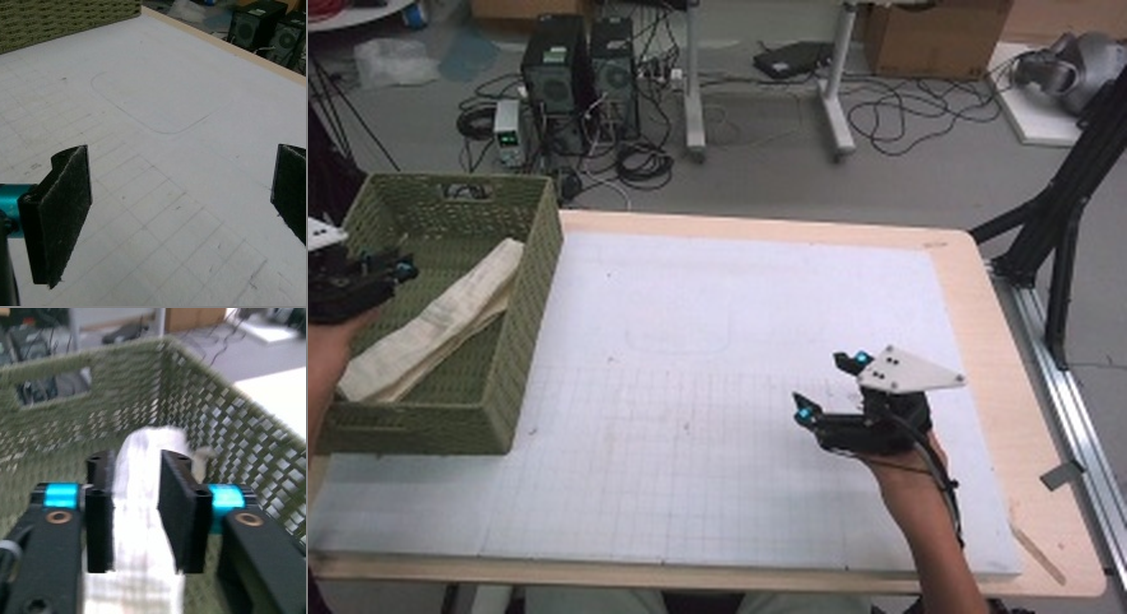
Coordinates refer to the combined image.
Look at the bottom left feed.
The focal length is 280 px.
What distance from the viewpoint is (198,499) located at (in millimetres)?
79

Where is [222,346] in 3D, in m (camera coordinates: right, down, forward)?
(0.509, -0.856, 2.170)

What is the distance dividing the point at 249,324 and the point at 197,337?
47.1 cm

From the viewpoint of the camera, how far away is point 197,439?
0.962ft

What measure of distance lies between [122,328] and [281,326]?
126.9 cm

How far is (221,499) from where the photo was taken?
0.082 metres

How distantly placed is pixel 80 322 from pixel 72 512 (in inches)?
73.07

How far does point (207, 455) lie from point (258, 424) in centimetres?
7.0

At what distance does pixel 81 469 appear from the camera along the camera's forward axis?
12.19 inches

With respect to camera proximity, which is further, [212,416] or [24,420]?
[24,420]

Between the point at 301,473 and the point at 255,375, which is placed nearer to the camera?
the point at 301,473

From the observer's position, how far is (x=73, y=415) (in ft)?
1.021

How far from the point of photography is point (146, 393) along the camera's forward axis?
0.335 m

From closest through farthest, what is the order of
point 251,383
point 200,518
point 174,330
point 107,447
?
point 200,518 < point 107,447 < point 251,383 < point 174,330

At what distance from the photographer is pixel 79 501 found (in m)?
0.077

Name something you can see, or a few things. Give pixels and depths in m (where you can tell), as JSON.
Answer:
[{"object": "cloth", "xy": [139, 499]}, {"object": "handle cut-out", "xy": [52, 385], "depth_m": 1.577}]

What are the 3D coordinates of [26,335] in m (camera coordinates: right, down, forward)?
(-0.698, -0.696, 1.435)

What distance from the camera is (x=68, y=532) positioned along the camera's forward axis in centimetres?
6.3
